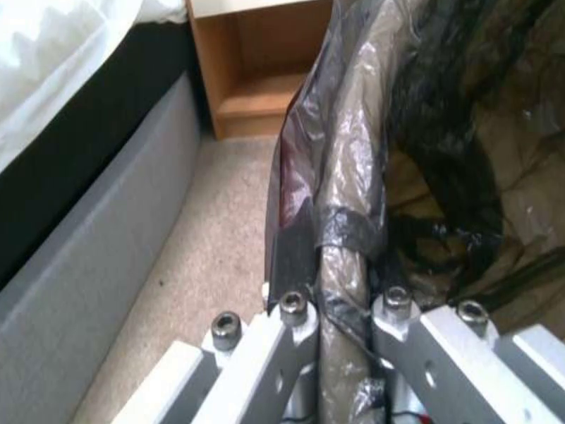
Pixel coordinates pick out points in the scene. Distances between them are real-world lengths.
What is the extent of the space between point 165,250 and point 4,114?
1.323 feet

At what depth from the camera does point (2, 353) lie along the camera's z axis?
0.430m

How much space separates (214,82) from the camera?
1.047m

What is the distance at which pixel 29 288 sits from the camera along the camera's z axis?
0.462 m

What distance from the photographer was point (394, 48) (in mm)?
131

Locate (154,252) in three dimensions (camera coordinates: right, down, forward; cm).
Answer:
(-26.8, 6.3, 73.1)

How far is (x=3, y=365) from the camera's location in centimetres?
43.2

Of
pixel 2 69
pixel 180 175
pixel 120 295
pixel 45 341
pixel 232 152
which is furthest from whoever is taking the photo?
pixel 232 152

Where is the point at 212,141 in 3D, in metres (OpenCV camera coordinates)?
(-0.215, -0.164, 1.070)

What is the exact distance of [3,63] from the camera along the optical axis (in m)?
0.399

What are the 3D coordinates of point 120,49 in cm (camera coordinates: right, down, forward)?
(-30.3, -22.9, 65.0)

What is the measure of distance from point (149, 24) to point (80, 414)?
58.1 centimetres

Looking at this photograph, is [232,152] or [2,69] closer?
[2,69]

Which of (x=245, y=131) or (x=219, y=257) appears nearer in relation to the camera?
(x=219, y=257)

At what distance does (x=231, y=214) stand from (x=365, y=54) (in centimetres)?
72.2

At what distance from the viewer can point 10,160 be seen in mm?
427

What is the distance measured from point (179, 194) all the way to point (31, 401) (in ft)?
1.449

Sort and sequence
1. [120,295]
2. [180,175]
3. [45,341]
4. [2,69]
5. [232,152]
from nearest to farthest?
[2,69], [45,341], [120,295], [180,175], [232,152]

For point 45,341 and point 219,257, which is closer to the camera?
point 45,341

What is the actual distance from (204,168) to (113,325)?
447mm

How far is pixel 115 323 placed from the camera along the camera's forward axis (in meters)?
0.615

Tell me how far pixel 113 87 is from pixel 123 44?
0.075 meters

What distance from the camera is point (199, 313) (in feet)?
2.150
